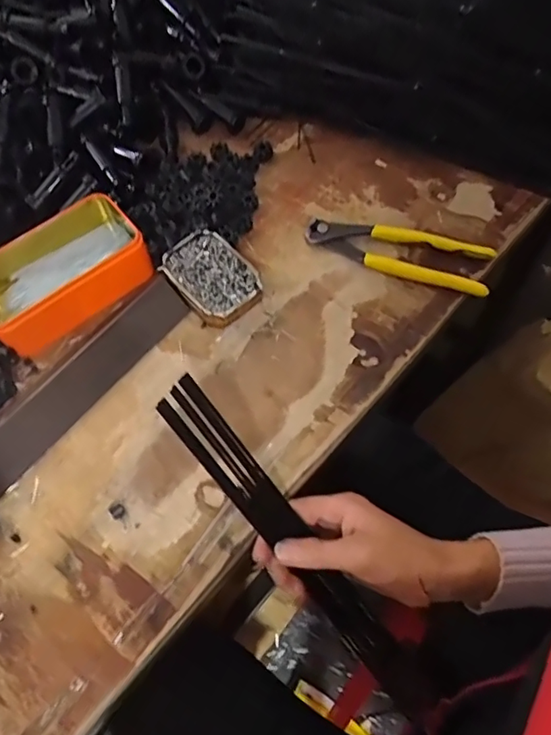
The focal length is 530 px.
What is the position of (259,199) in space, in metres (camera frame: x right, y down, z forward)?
(-0.016, -0.164, 0.522)

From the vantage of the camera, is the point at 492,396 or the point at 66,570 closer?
the point at 66,570

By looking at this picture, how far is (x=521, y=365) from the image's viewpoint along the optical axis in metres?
0.59

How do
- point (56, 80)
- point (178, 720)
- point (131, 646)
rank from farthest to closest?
point (56, 80), point (178, 720), point (131, 646)

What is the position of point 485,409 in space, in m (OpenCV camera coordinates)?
(0.259, 0.051, 0.657)

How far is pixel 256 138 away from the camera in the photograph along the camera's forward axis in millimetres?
541

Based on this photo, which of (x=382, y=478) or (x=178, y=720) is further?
(x=382, y=478)

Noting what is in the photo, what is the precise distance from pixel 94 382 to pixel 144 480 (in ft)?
0.30

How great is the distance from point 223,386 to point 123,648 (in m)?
0.20

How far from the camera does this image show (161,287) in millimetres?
455

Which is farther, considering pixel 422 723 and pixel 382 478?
pixel 382 478

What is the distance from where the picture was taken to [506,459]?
63.9cm

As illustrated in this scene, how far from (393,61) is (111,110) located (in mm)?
270

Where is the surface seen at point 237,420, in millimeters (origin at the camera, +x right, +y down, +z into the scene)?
(-30, 42, 423)

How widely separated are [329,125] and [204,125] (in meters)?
0.13

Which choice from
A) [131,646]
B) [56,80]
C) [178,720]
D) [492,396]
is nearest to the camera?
[131,646]

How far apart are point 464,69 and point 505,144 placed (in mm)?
87

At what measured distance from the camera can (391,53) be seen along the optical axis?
496 mm

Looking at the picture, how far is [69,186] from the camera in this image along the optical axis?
1.594 feet

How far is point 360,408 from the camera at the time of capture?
1.391 feet

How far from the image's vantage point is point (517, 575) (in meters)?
0.38

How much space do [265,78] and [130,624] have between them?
516 millimetres

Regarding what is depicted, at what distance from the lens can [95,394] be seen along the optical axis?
43.3cm
